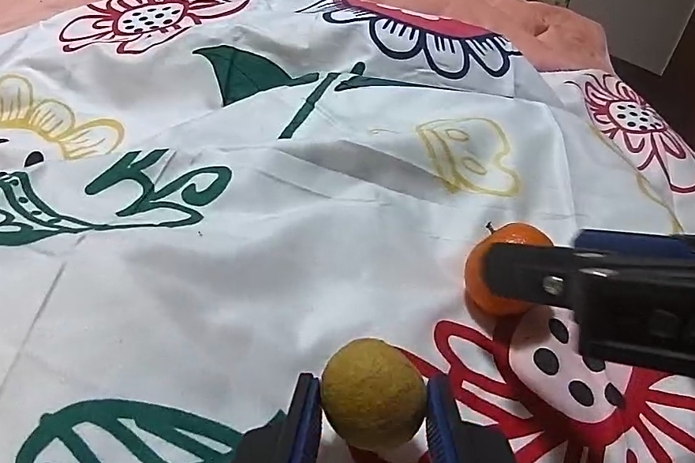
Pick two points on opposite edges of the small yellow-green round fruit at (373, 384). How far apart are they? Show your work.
True size: about 3.0 cm
Edge pixels: (373, 338), (373, 452)
Size in the image = 452 - 338 = 114 px
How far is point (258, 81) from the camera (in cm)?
36.1
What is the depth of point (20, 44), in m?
0.37
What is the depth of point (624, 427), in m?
0.16
